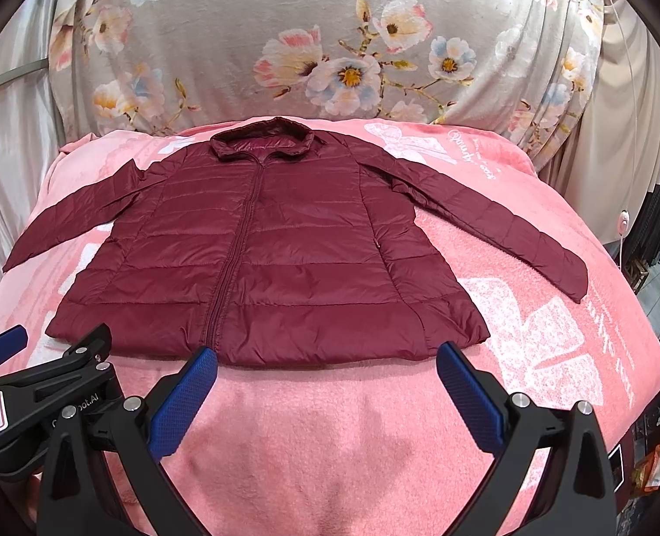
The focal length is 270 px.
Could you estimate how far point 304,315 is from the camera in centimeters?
Maybe 26.4 centimetres.
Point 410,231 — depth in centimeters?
That's 38.1 centimetres.
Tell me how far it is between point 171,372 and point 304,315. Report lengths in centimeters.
That's roughly 15.7 centimetres.
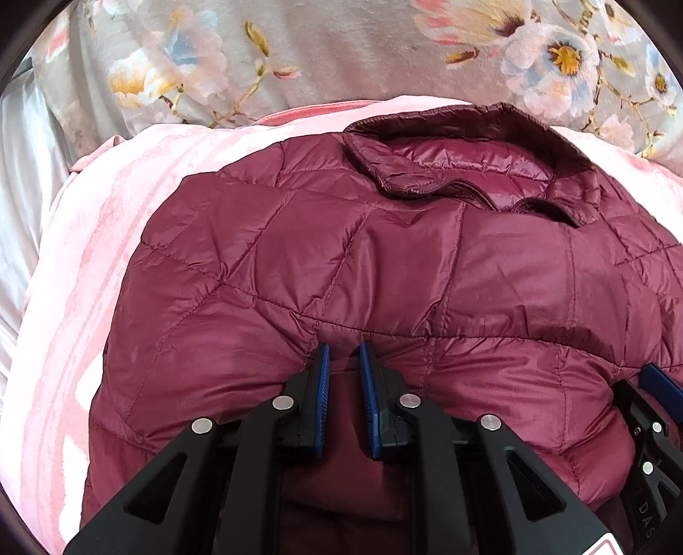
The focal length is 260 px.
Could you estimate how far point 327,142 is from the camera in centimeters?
Maybe 22.3 centimetres.
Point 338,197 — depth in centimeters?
That's 17.5 centimetres.
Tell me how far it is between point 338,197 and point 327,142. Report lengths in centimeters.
That's roughly 9.0 centimetres.
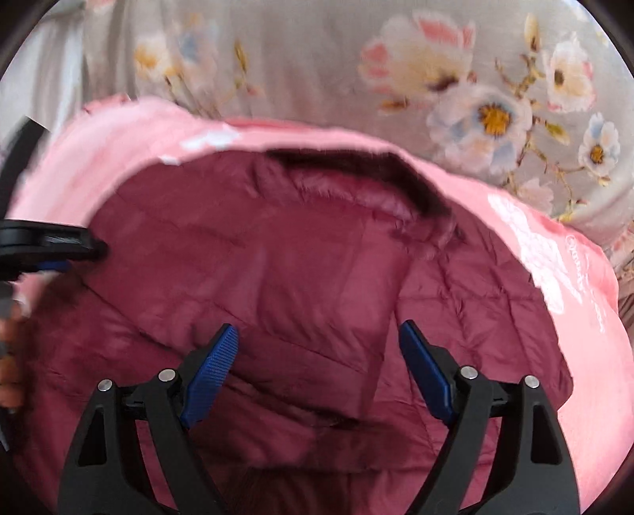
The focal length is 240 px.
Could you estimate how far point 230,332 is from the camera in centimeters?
Maybe 10.3 centimetres.
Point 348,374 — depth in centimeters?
That's 12.9 centimetres.
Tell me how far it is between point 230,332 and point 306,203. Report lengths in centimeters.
That's roughly 17.6 centimetres.
